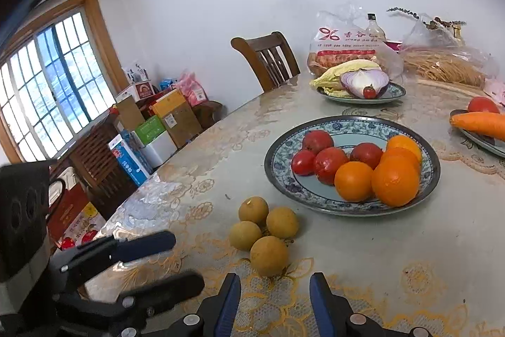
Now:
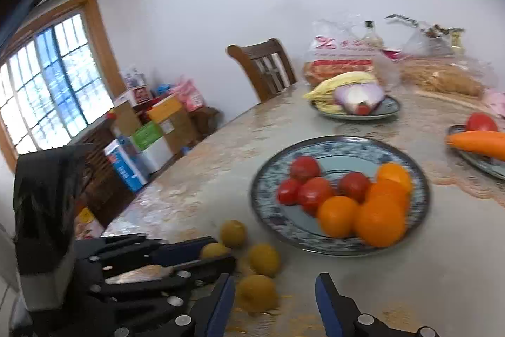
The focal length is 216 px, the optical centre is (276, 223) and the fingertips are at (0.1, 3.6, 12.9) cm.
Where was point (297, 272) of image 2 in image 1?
[316, 235]
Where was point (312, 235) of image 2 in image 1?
[329, 200]
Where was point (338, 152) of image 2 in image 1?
[347, 131]
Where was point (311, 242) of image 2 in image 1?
[329, 206]
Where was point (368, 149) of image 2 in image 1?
[376, 127]
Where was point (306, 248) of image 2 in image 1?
[325, 209]
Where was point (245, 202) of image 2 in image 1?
[261, 174]
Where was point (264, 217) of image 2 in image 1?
[281, 185]
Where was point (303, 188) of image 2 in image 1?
[318, 156]
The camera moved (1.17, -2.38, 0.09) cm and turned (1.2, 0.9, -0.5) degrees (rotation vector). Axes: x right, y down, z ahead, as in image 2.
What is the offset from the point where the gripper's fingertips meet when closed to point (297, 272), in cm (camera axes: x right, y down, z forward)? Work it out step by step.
In image 1: (316, 235)
Lens distortion: small
With the camera's turn undone = (316, 235) rotated by (-1.2, -0.9, 0.5) degrees = (312, 240)
Parallax in y = 240 - 272 = -32 px
Pixels from centre = 240 - 223 = 17 px
Depth = (focal length * move down - pixels from centre * move ahead) / parallax = (216 * (-2.38) - 17 * 0.09) / (-32) = (-514.08 - 1.53) / (-32) = -515.61 / (-32) = 16.1 cm
Right of the camera ≈ 1.6 cm
Down from the camera ≈ 3.8 cm
From the fingertips = (right, down, depth) - fingertips = (1.6, 3.8, 16.1) - (0.1, 3.6, 12.9) = (1.5, 0.2, 3.2) cm
Between the fingers? no
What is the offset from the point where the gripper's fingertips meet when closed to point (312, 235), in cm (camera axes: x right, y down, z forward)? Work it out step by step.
In image 1: (329, 200)
Lens distortion: small
With the camera's turn undone = (329, 200) rotated by (-1.2, -0.9, 0.5) degrees = (325, 205)
Parallax in y = 205 - 235 = -30 px
Pixels from centre = 205 - 223 = -18 px
Depth = (focal length * move down - pixels from centre * move ahead) / parallax = (216 * (-2.38) - (-18) * 0.09) / (-30) = (-514.08 - (-1.62)) / (-30) = -512.46 / (-30) = 17.1 cm
Right of the camera = (x - centre x) * depth / focal length = (312 - 276) * 17.1 / 216 = 2.9 cm
Down from the camera = (y - centre y) * depth / focal length = (235 - 223) * 17.1 / 216 = 1.0 cm
From the fingertips = (right, down, depth) - fingertips = (2.9, 1.0, 17.1) - (0.1, 3.6, 12.9) = (2.8, -2.6, 4.2) cm
Between the fingers? no
